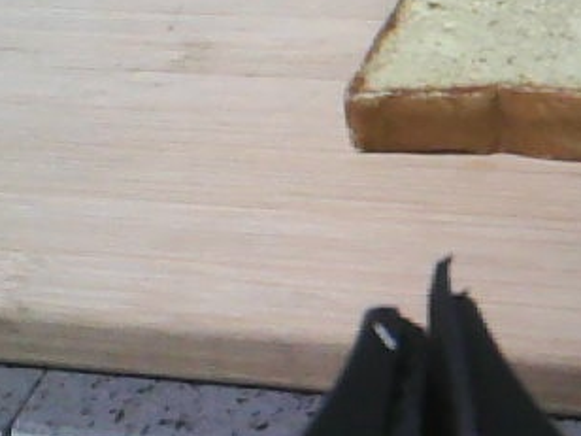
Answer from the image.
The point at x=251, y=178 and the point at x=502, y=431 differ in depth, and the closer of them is the point at x=502, y=431.
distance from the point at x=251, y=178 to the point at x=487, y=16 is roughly 0.089 m
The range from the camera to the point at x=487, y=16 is 0.271 m.
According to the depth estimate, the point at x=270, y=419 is 0.200 m from the camera.
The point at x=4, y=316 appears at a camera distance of 0.217 m.
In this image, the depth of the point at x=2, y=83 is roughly 0.305 m.
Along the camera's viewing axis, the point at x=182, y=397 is 0.209 m out.
